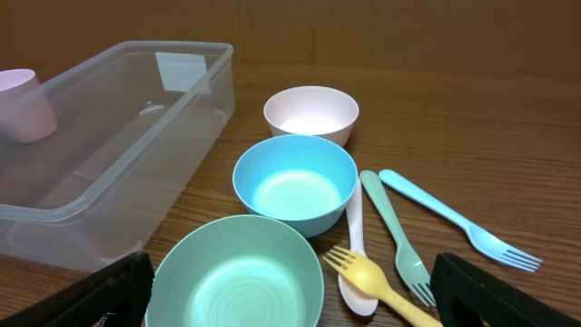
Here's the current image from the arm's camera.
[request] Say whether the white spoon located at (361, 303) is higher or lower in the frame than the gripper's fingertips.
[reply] Lower
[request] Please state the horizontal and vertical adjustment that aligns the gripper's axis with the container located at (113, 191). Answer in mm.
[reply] Left: 126 mm, down: 35 mm
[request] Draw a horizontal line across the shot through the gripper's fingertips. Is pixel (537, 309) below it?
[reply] Yep
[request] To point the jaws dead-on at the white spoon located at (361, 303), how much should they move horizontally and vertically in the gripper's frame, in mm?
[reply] Right: 55 mm, down: 116 mm
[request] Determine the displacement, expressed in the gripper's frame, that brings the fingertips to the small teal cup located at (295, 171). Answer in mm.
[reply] Right: 7 mm, down: 81 mm, forward: 237 mm
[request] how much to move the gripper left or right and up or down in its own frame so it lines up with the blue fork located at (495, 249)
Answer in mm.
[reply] Right: 179 mm, down: 103 mm
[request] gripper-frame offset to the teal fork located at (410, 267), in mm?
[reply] Right: 101 mm, down: 109 mm, forward: 113 mm
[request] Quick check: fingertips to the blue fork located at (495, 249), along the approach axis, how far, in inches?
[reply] 5.1 in
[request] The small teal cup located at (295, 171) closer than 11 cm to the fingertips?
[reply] Nope
